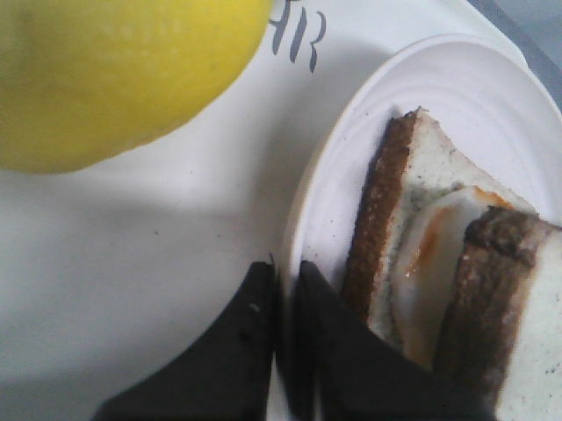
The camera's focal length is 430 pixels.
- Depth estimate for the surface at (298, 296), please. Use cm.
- 10.7 centimetres
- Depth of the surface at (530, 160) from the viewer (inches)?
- 8.4 inches
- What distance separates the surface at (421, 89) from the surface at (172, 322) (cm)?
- 12.4 centimetres
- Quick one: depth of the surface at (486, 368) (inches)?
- 4.8 inches
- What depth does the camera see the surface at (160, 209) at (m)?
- 0.143 metres
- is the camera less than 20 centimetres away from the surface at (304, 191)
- yep
